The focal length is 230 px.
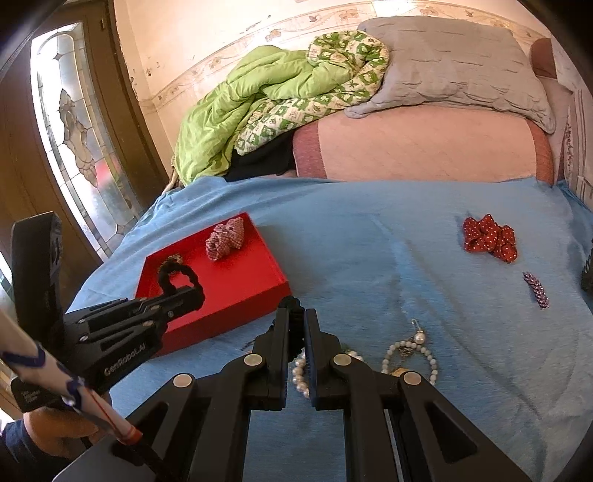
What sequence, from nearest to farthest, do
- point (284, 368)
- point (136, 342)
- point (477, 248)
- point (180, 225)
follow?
1. point (284, 368)
2. point (136, 342)
3. point (477, 248)
4. point (180, 225)

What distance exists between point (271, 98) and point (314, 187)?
0.328 meters

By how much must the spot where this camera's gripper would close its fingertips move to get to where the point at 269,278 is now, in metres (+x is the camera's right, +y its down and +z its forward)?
(-0.034, -0.004, 0.191)

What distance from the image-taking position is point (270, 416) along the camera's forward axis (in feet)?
0.546

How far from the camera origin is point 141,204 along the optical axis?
1.000 meters

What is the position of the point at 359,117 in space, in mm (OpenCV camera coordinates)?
(170, -351, 485)

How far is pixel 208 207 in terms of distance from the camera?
570 mm

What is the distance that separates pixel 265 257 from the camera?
363 mm

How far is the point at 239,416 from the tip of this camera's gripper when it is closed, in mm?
80

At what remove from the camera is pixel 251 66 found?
54.3 centimetres

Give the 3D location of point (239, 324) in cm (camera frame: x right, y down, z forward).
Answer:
(-6.5, 8.5, 26.5)

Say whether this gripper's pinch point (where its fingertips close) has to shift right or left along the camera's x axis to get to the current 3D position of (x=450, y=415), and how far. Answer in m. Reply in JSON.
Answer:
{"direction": "right", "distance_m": 0.046}

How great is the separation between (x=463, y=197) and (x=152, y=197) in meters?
1.337

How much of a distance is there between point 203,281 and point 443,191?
50.2 cm

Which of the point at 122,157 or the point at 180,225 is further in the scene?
the point at 122,157

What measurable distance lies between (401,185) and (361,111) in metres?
0.217

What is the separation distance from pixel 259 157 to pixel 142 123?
0.852m

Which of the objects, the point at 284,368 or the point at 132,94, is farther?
the point at 132,94

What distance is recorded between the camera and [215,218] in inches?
20.19

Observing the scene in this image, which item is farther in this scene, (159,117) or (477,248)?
(159,117)

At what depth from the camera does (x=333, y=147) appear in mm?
539

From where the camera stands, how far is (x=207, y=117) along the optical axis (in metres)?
0.632

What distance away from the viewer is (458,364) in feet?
0.493

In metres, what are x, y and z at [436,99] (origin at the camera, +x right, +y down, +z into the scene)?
(0.356, -0.385, 0.377)

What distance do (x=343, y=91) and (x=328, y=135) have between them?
134 mm

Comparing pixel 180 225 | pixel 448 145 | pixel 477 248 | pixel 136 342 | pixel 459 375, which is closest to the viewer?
pixel 136 342

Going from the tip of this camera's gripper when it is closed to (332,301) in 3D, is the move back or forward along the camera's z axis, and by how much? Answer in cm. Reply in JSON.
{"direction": "forward", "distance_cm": 13.1}
